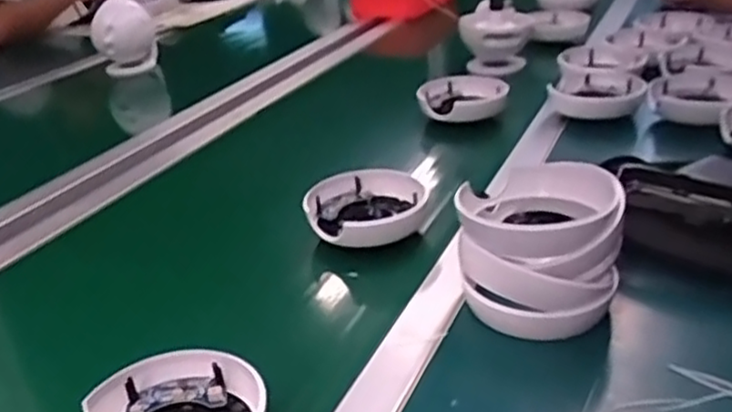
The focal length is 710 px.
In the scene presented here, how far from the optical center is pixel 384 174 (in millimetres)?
719

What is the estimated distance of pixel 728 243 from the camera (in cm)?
56.8

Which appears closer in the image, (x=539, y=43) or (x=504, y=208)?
(x=504, y=208)

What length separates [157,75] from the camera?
1.414m

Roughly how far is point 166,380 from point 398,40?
4.573ft

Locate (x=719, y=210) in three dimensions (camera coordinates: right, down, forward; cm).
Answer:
(30.7, 0.4, 61.6)

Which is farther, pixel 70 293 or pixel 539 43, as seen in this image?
pixel 539 43

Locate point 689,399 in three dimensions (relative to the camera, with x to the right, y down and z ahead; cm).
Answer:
(20.8, 12.5, 45.7)

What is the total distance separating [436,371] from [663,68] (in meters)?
0.678

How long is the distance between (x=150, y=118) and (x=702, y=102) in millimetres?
980

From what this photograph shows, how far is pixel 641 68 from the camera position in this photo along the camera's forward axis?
3.289 feet

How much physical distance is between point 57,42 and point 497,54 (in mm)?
1144

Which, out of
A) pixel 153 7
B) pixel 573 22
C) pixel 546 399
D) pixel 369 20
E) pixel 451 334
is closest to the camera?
pixel 546 399

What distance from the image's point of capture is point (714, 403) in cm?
45.2

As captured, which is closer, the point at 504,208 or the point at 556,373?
the point at 556,373

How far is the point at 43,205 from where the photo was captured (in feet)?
2.885

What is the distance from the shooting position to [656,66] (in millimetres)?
1003

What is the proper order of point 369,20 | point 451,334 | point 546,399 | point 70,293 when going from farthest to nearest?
point 369,20, point 70,293, point 451,334, point 546,399

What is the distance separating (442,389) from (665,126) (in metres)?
0.583

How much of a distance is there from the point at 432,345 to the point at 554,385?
0.296 feet

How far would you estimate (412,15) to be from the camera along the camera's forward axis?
160.5cm

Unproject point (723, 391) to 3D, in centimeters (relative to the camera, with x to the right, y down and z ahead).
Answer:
(23.2, 12.0, 46.0)

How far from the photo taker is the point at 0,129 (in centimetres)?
183.9
